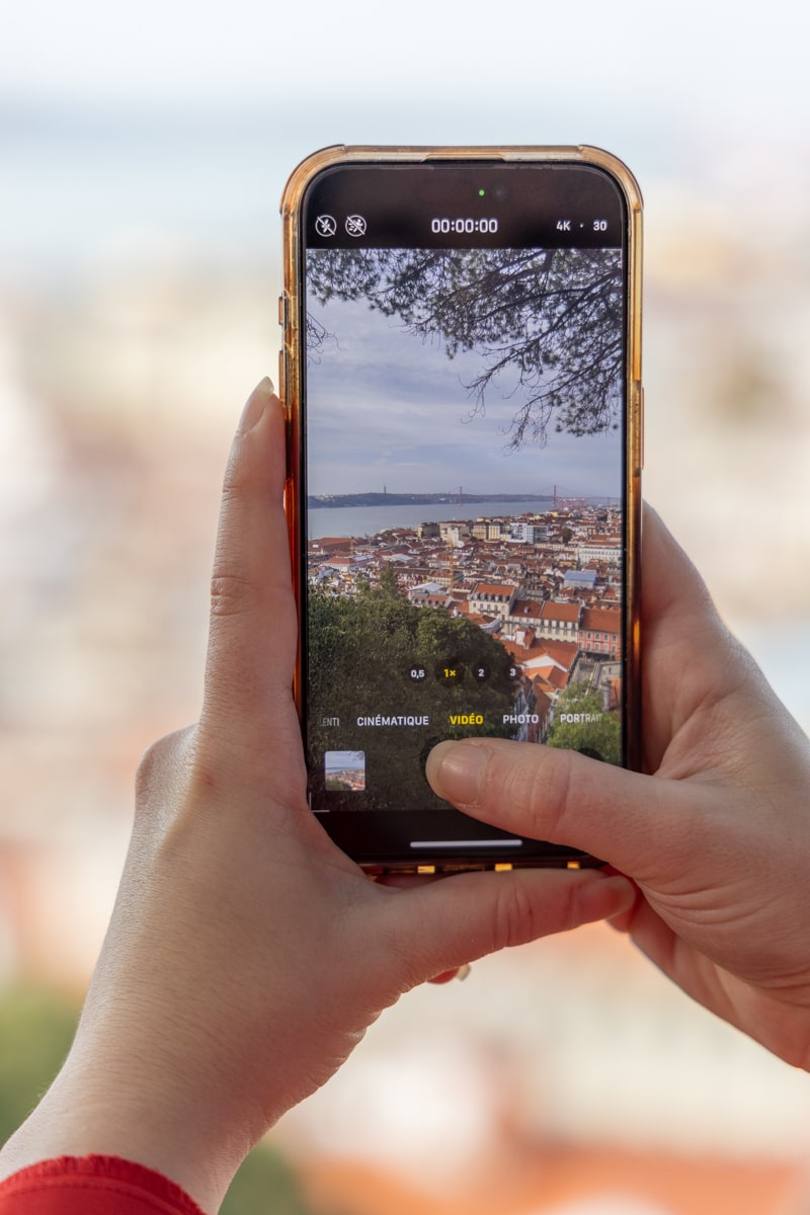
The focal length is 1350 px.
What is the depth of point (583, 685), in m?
0.284
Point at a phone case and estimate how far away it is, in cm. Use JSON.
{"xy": [634, 359], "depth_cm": 28.2}
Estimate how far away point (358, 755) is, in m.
0.280
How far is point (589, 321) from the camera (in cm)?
28.1
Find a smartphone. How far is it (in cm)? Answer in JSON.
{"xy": [459, 478], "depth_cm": 28.3}
